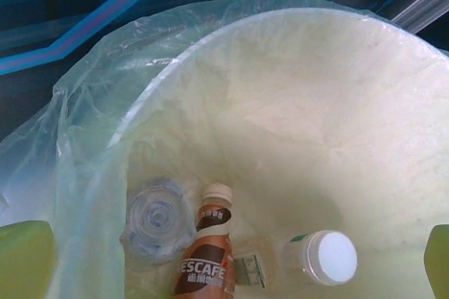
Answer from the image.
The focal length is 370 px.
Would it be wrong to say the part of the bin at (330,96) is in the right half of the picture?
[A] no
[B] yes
[A] no
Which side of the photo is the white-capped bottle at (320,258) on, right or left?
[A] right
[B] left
[A] right
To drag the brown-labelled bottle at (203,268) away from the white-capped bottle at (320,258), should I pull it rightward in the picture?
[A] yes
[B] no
[B] no
